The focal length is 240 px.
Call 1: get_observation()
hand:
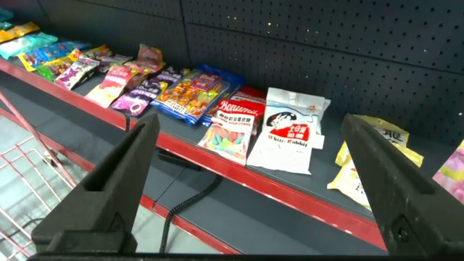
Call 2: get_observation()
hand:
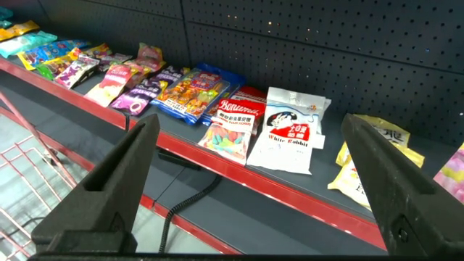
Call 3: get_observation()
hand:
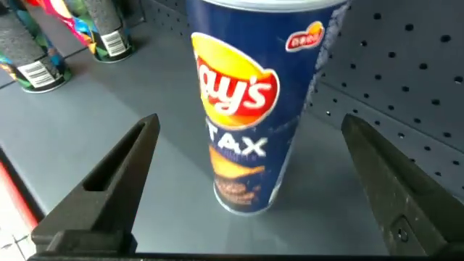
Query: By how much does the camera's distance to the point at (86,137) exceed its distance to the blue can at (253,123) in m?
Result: 0.165 meters
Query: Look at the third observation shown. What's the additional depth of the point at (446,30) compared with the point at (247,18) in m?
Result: 0.110 meters
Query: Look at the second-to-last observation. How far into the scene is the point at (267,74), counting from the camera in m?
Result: 0.703 meters
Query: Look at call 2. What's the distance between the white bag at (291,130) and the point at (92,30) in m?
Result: 0.945 meters
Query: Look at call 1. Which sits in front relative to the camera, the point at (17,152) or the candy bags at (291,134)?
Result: the candy bags at (291,134)
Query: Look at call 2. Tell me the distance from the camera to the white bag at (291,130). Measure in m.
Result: 0.543 meters
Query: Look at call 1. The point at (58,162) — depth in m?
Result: 1.058 meters
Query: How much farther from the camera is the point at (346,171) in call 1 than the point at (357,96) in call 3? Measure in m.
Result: 0.231 meters
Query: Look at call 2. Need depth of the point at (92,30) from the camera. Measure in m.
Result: 0.985 meters
